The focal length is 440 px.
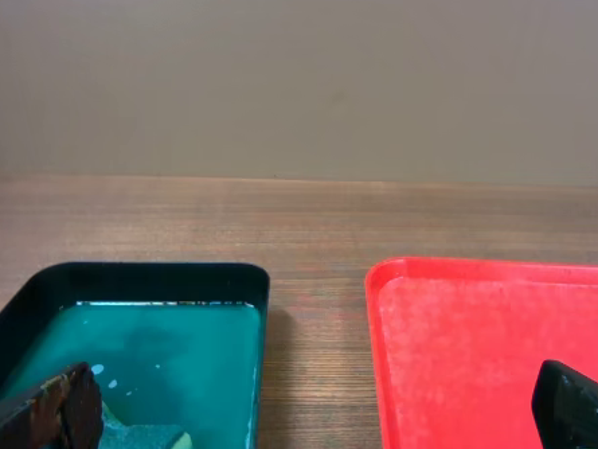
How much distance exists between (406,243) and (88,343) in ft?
1.039

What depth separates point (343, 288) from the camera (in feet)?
1.322

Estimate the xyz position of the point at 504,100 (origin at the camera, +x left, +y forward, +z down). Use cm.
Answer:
(-26.1, 54.1, -15.7)

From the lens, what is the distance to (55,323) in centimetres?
35.5

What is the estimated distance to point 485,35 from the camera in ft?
1.651

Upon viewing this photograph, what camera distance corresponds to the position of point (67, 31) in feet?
1.702

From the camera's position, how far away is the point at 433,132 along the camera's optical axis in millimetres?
565

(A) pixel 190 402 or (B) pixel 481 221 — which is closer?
(A) pixel 190 402

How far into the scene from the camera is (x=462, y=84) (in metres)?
0.533

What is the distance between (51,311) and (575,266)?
0.479 meters

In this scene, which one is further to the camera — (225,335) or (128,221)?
(128,221)

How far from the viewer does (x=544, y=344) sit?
1.109 feet

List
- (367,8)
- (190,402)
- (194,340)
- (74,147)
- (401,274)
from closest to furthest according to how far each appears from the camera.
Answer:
1. (190,402)
2. (194,340)
3. (401,274)
4. (367,8)
5. (74,147)

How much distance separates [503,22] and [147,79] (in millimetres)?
429

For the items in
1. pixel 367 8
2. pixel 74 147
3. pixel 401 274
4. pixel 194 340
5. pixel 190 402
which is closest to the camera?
pixel 190 402

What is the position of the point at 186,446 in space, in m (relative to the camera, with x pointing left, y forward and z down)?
(0.061, 0.237, 0.121)

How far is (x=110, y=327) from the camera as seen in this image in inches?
13.84

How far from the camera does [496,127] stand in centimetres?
55.8

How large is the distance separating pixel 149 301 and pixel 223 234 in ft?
0.426

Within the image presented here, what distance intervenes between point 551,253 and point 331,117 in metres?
0.305

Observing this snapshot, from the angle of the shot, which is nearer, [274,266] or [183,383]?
[183,383]

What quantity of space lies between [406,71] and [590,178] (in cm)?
31.0

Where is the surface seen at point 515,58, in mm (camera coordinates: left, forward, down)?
(-262, 515, -200)
